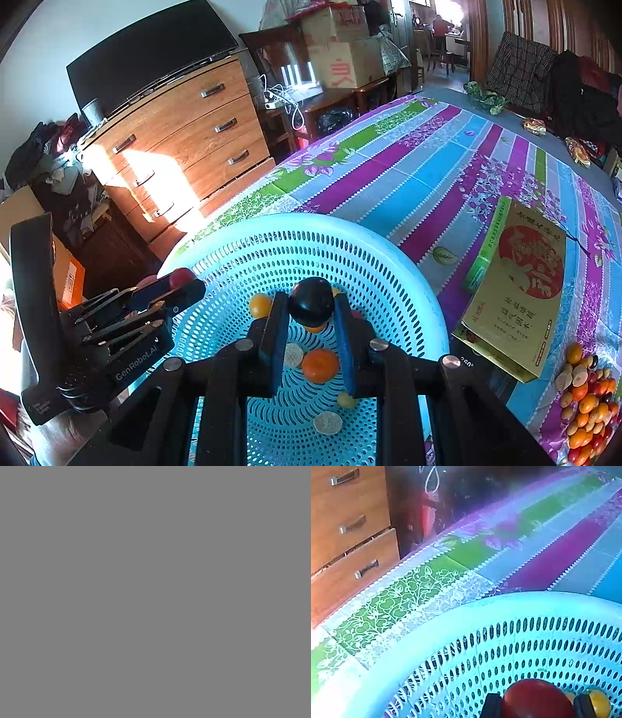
further back: the red fruit near column 537, row 713 or the spot at pixel column 583, row 483 ... spot at pixel column 583, row 483
the spot at pixel column 586, row 622 camera range (cm) ... 27
distance from the red fruit near column 537, row 713 to the spot at pixel column 497, row 474 (cm) ... 145
camera depth of the spot at pixel column 463, row 531 (cm) ... 54
the spot at pixel column 497, row 474 z distance from camera (cm) ... 140
nearer to lens (the spot at pixel column 396, row 470 / the spot at pixel column 441, row 597) ... spot at pixel column 441, row 597
the spot at pixel column 389, row 485 distance to camera (cm) ... 110
